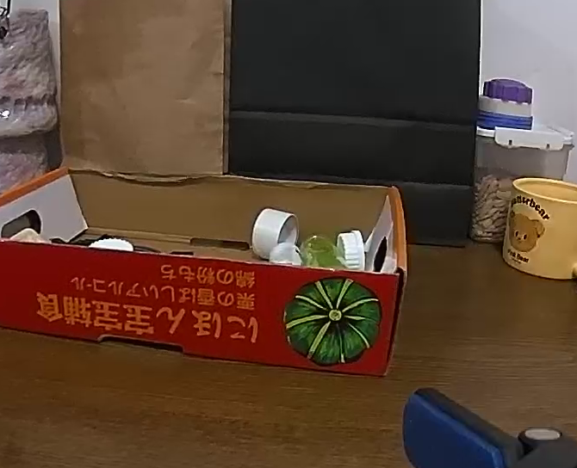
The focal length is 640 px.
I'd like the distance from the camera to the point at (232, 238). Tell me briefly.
Looks like 62.4 centimeters.
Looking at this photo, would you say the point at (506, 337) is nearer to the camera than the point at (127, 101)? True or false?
true
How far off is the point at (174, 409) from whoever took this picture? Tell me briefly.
35.1 centimeters, roughly.
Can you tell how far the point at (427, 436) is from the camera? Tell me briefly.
The point at (427, 436) sits about 12.4 centimeters away.
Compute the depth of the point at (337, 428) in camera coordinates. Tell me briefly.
The camera is 34.2 centimeters from the point at (337, 428).
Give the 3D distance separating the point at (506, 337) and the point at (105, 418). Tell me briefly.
Roughly 29.3 centimeters in a straight line.
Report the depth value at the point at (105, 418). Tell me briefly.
Roughly 33.6 centimeters from the viewpoint.
